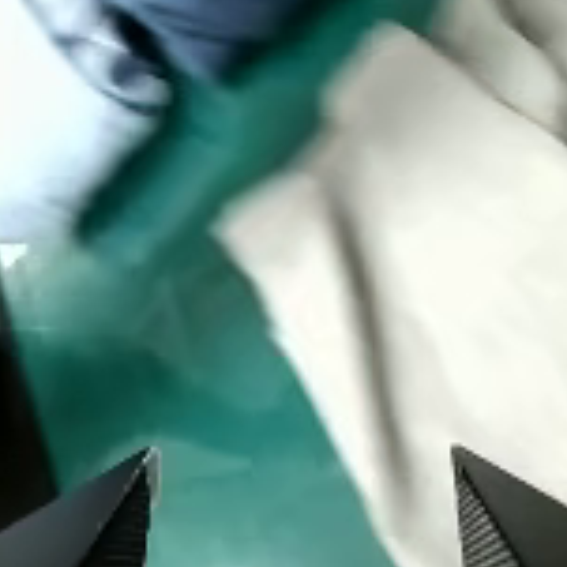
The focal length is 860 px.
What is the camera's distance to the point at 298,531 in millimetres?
382

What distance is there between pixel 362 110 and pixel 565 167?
0.334ft

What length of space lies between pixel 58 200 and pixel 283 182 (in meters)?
0.150

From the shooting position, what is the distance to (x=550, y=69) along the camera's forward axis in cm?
33.6

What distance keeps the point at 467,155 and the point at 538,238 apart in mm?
48

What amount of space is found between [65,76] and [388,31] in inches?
6.42

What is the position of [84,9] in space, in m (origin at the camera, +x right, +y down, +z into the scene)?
(-0.097, -0.134, 0.429)

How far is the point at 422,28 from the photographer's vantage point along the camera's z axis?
38.2 centimetres

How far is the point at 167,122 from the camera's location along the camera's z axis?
48.6cm

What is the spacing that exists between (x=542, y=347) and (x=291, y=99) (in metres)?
0.181

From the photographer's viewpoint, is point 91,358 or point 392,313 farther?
point 91,358

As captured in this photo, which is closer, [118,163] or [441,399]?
[441,399]

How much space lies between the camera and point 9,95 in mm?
450

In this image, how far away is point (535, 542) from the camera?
0.122m

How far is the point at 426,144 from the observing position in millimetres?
364

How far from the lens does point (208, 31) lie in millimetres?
431

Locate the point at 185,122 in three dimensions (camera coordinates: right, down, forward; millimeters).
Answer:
(-53, -88, 475)

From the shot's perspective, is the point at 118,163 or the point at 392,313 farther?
the point at 118,163

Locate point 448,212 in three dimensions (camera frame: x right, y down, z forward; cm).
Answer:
(6.6, -2.8, 35.0)

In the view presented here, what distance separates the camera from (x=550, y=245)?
0.320 m

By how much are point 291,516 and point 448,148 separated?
17.6cm
